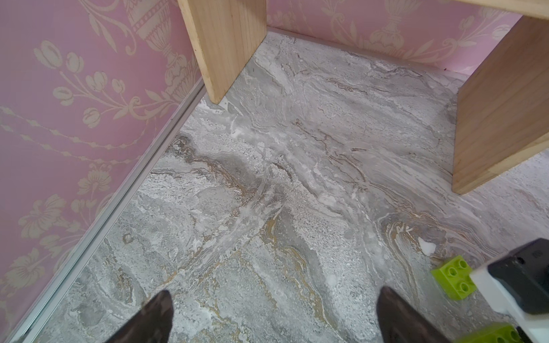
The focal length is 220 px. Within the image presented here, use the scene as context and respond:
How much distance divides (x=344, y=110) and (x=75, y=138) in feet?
1.246

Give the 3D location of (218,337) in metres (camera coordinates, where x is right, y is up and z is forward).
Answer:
(-0.058, -0.163, 0.237)

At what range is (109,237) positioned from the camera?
11.13 inches

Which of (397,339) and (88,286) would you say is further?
(88,286)

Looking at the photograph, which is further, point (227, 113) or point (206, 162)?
point (227, 113)

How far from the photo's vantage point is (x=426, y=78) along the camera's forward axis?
411 millimetres

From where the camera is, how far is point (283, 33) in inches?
18.63

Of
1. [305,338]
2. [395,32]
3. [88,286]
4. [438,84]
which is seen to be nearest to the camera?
[305,338]

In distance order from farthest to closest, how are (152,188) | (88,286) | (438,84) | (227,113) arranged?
(438,84) > (227,113) > (152,188) > (88,286)

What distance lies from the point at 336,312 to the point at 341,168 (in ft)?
0.563

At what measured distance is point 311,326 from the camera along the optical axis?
0.241 m

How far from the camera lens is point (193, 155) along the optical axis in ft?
1.109

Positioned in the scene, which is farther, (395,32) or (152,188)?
(395,32)

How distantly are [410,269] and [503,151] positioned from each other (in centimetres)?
15.8

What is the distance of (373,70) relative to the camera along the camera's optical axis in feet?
1.383

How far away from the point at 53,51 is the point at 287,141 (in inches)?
11.21

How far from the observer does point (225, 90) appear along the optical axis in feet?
1.275

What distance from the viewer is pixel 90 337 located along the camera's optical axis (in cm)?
23.8

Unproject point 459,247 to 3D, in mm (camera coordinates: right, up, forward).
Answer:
(229, -88, 277)

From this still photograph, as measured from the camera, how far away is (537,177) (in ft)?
1.047

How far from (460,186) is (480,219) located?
4.6 cm

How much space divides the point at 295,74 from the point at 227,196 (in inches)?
9.87

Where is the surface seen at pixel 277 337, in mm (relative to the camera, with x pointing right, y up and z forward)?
(3, -163, 237)
